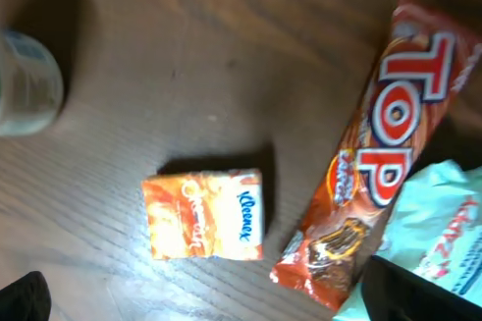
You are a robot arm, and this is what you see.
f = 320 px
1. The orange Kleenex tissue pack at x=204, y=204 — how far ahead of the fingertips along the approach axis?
3.6 inches along the approach axis.
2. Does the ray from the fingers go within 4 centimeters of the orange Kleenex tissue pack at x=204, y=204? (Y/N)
Y
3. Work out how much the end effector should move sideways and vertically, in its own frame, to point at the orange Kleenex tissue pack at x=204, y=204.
The gripper should go 0.2 inches right and 0.9 inches down.
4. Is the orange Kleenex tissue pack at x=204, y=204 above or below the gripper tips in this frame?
The orange Kleenex tissue pack at x=204, y=204 appears above the gripper tips in the frame.
